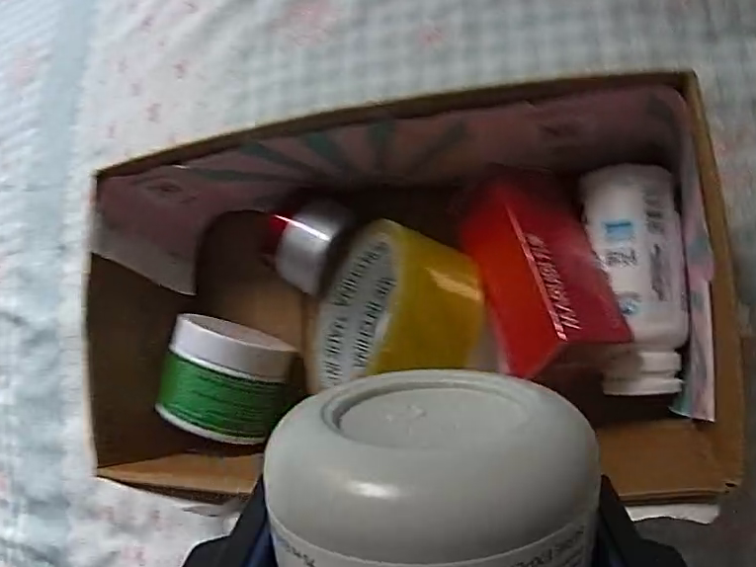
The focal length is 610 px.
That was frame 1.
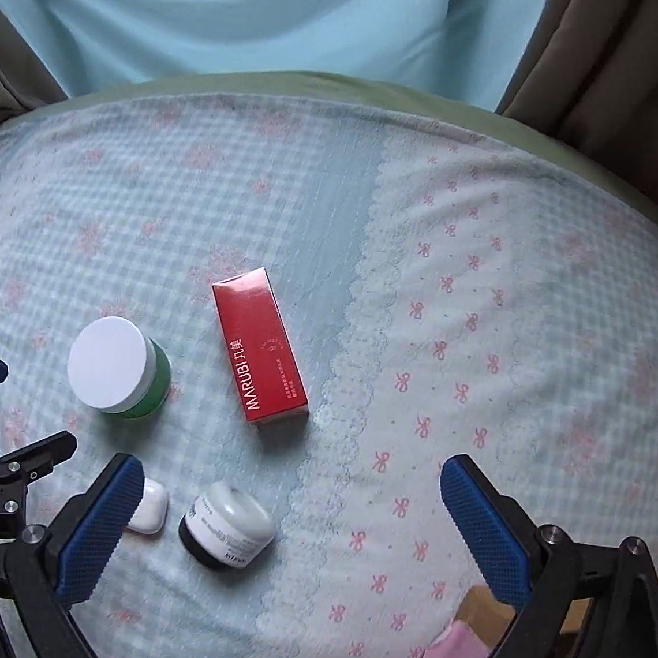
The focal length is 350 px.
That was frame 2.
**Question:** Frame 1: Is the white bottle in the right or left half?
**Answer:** right

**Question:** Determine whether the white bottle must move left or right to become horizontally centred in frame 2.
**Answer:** right

